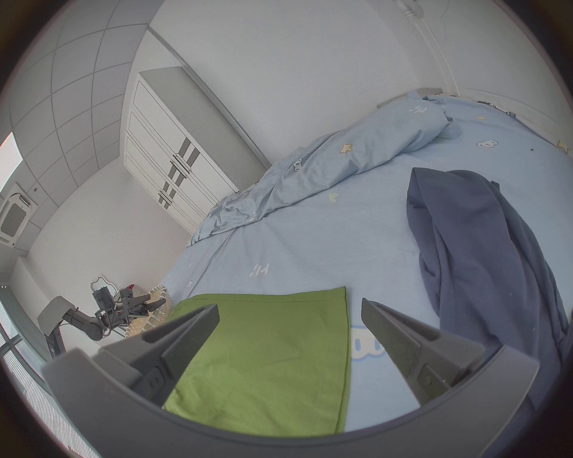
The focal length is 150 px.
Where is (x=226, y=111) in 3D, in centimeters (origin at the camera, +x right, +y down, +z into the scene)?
(-58.2, -115.3, 123.8)

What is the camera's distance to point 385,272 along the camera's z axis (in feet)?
0.517

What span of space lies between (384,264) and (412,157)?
26.2 cm

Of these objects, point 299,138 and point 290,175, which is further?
point 299,138

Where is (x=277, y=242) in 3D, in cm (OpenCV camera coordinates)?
(-1.9, 3.1, 34.9)

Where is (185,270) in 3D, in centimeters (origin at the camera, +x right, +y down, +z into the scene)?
(-51.9, 21.3, 69.9)

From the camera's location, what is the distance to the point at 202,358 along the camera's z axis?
0.603 feet

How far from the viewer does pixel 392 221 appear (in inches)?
7.72

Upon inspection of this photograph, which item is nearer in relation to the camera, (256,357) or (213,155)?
(256,357)

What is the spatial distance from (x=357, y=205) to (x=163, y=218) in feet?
9.886

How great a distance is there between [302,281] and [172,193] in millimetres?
2076

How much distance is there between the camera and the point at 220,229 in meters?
0.742

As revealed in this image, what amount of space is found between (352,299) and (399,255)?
7.8 cm

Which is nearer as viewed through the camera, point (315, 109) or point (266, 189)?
point (266, 189)

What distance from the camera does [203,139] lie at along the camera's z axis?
42.29 inches

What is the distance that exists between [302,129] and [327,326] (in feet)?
4.738

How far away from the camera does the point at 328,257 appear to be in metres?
0.230

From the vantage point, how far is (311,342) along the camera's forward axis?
148 mm

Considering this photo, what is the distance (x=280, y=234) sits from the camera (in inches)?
14.54

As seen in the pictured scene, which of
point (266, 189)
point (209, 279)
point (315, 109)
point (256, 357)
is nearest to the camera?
point (256, 357)

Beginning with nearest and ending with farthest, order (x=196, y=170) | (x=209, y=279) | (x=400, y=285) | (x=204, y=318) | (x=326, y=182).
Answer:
(x=204, y=318), (x=400, y=285), (x=326, y=182), (x=209, y=279), (x=196, y=170)

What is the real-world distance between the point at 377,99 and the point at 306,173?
1094mm

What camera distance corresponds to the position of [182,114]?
945mm
